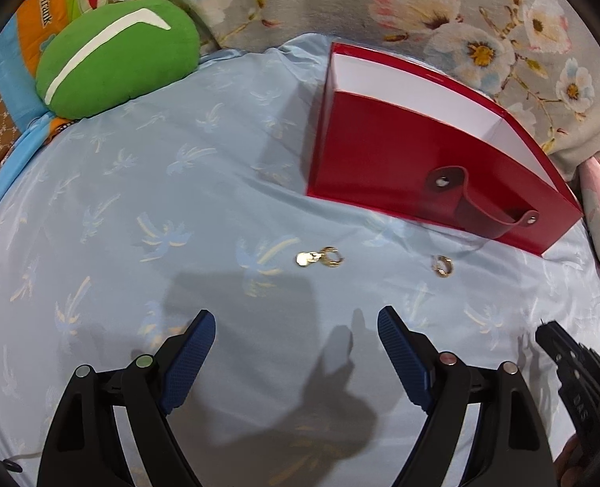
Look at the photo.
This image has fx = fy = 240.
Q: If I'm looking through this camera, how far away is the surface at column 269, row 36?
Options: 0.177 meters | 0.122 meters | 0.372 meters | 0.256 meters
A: 0.372 meters
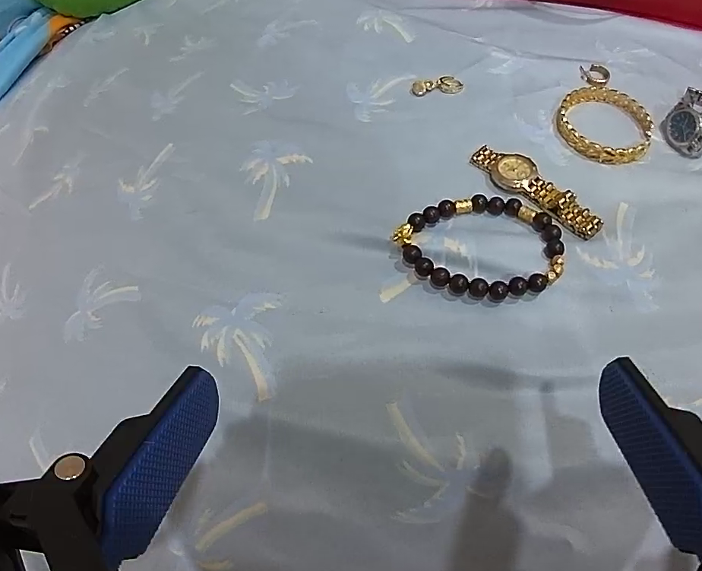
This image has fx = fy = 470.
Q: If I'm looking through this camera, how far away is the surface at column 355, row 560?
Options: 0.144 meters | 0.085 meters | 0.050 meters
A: 0.144 meters
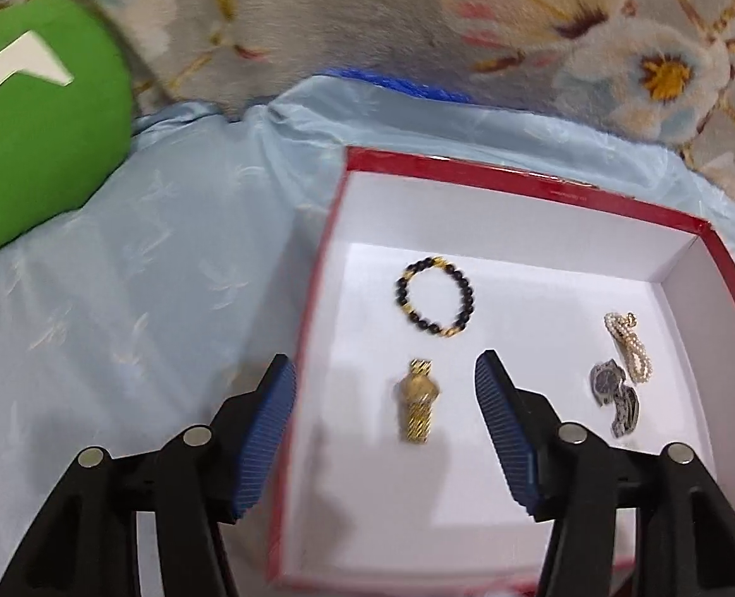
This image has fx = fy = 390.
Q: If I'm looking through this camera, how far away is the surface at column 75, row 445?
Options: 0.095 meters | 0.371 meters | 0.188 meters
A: 0.188 meters
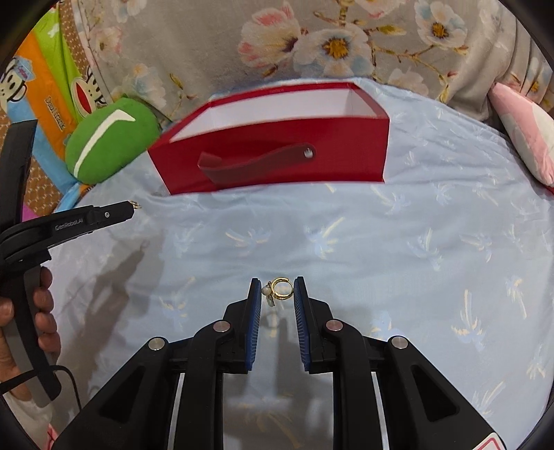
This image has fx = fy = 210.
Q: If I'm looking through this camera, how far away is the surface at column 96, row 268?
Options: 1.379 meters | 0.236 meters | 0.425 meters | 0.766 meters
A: 0.236 meters
